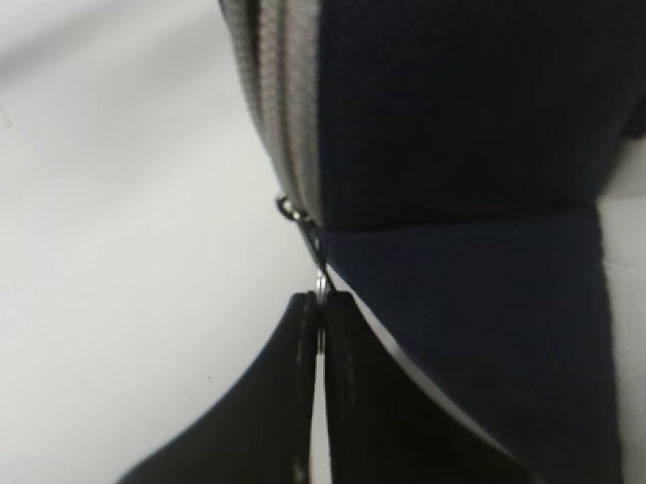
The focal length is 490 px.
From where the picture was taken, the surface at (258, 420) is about 6.9 centimetres away.
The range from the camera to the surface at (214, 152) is 28.7 centimetres.
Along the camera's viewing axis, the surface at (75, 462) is 18.6 centimetres out.
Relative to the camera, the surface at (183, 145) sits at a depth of 29.7 centimetres.
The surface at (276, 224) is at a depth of 24.1 centimetres.
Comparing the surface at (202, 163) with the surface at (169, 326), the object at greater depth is the surface at (202, 163).
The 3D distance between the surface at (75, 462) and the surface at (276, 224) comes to 12.5 centimetres.
